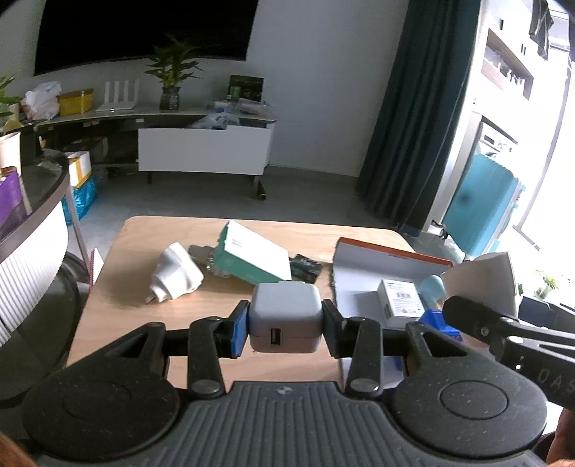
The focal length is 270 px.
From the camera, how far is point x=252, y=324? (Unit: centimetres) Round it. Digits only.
12
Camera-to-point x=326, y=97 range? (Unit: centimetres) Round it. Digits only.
138
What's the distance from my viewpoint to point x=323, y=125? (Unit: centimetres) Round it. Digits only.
150
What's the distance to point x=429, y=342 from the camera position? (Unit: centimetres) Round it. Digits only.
8
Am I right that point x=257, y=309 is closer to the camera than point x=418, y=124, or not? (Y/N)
Y
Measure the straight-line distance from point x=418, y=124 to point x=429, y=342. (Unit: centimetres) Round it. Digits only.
137
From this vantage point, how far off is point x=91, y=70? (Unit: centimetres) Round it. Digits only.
95
